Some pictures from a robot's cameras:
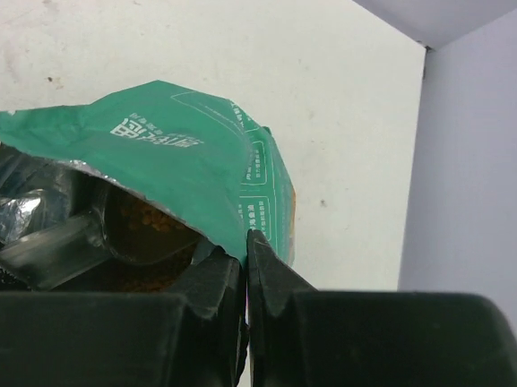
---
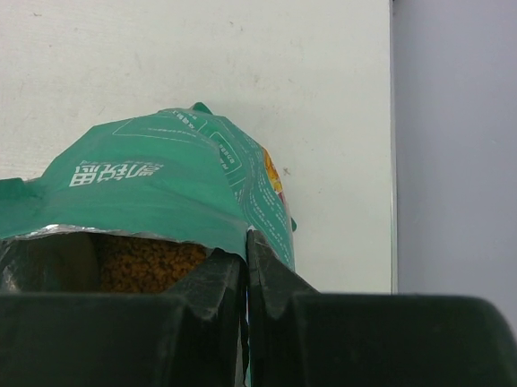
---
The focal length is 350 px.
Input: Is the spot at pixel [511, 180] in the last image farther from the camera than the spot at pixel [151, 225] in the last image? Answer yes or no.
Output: yes
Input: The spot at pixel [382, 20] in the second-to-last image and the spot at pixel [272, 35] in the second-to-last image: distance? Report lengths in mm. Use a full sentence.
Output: The actual distance between the spot at pixel [382, 20] in the second-to-last image and the spot at pixel [272, 35] in the second-to-last image is close to 257 millimeters.
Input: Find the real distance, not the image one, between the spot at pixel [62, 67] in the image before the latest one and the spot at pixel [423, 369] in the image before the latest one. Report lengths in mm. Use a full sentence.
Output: The spot at pixel [423, 369] in the image before the latest one lies at a distance from the spot at pixel [62, 67] in the image before the latest one of about 482 millimeters.
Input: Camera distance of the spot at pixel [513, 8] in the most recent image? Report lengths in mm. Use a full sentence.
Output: Seen from the camera, the spot at pixel [513, 8] in the most recent image lies at a depth of 440 millimeters.
